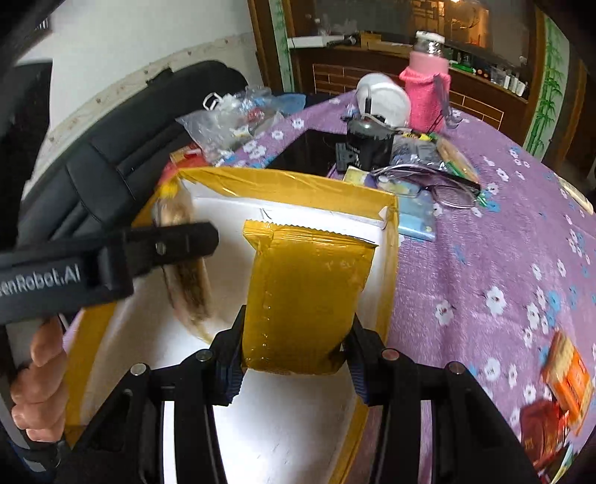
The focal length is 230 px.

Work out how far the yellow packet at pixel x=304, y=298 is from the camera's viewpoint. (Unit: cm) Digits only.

8.8

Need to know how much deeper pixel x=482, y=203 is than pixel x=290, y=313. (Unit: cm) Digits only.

12.5

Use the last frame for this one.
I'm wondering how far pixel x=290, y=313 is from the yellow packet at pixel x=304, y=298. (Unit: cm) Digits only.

0.8

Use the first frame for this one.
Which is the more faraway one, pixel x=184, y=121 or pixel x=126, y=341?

pixel x=184, y=121

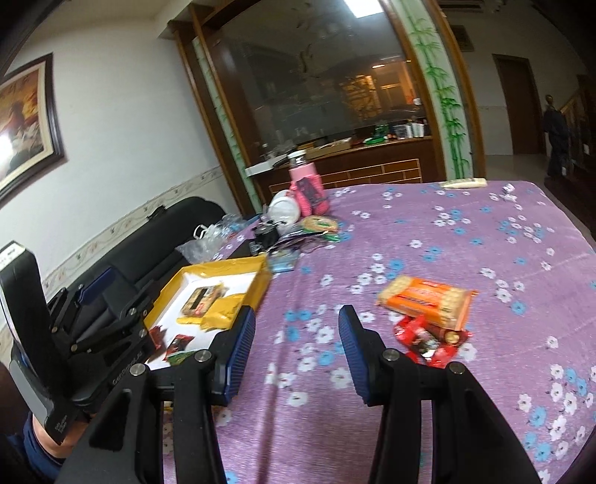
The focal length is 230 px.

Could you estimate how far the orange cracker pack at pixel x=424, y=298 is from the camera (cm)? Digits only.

23.6

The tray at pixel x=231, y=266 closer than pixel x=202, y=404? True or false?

False.

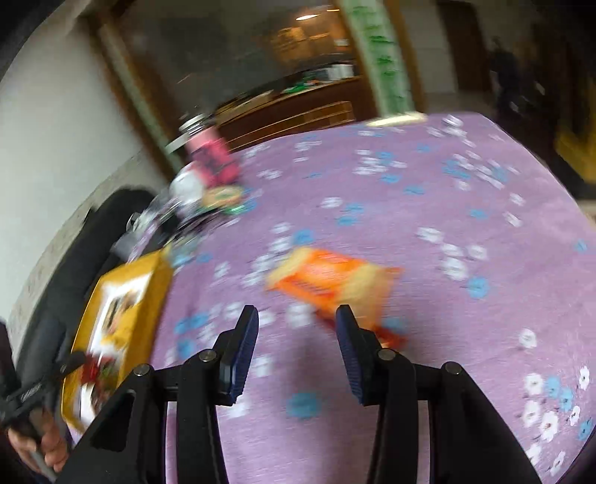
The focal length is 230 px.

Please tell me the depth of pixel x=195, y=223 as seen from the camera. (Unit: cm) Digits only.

41.2

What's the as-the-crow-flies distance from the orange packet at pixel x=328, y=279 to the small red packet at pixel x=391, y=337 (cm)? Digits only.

7.5

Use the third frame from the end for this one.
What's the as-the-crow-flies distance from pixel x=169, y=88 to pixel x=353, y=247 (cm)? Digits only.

120.4

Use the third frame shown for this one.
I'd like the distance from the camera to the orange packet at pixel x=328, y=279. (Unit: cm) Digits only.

20.0

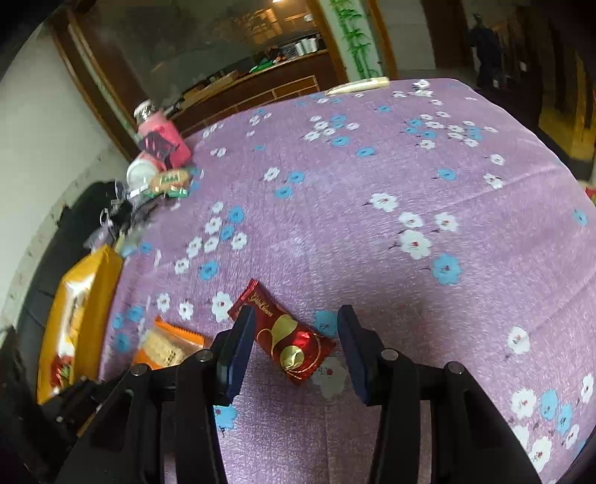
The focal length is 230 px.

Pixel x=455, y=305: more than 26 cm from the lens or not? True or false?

False.

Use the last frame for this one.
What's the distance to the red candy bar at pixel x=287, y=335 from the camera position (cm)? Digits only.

13.2

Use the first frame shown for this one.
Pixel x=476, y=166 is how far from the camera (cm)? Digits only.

25.3

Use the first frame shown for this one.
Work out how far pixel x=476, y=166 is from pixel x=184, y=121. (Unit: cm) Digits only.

90.9

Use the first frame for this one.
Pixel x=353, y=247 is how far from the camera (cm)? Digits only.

8.8

